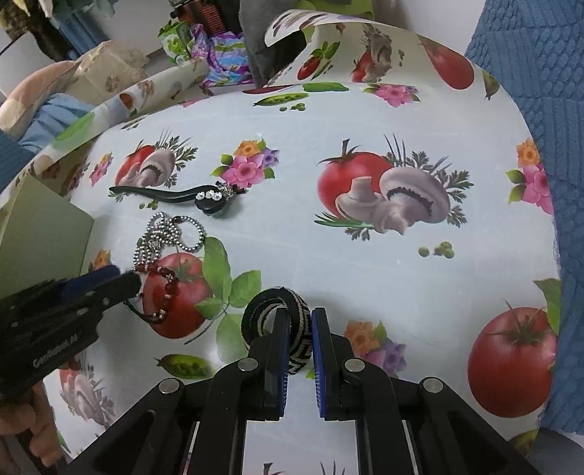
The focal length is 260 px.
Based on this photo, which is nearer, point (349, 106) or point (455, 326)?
point (455, 326)

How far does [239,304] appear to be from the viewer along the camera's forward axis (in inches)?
6.36

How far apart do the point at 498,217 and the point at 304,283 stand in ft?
0.462

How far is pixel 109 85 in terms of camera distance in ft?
1.649

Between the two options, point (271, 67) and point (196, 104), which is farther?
point (271, 67)

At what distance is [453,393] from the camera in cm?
5.7

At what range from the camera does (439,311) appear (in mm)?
133

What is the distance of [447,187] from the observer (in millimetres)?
163

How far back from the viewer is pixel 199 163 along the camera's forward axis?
218 millimetres

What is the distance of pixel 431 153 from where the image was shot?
0.583 feet

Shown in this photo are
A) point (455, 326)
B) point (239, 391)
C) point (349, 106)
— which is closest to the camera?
point (239, 391)

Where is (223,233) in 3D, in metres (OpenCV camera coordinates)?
(-0.051, -0.003, 0.185)

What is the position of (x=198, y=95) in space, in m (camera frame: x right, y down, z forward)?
(-0.258, -0.394, 0.593)

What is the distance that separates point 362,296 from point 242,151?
15.6 cm

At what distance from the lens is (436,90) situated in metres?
0.194

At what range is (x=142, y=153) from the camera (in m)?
0.248

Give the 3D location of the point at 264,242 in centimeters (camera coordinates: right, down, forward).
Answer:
(-1.9, 0.4, 17.7)

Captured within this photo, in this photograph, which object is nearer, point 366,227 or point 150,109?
point 366,227

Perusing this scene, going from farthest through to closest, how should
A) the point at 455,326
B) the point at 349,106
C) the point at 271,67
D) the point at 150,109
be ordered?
the point at 271,67 > the point at 150,109 > the point at 349,106 > the point at 455,326

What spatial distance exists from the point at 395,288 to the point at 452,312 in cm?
4.1

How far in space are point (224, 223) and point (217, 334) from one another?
0.270 feet

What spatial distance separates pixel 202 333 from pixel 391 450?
0.474 feet

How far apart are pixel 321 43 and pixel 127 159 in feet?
1.370
